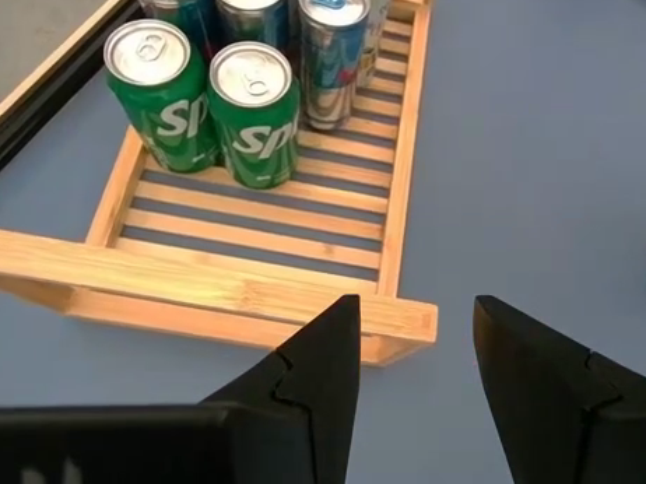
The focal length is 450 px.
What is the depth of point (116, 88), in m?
0.304
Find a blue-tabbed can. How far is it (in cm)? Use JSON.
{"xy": [168, 9], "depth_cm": 31.1}
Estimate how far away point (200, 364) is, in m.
0.356
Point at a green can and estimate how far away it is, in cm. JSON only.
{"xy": [153, 62], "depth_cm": 30.2}
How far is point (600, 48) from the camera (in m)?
0.552
